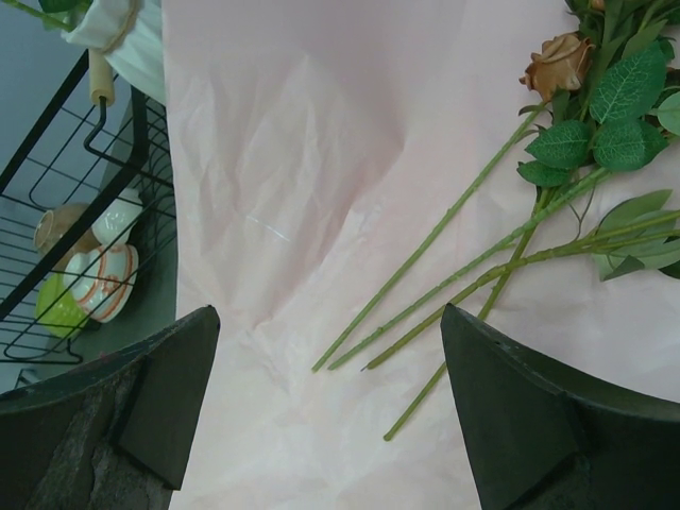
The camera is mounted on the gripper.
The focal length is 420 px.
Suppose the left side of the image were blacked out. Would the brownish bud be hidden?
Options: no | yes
no
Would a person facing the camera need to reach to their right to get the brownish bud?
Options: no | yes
no
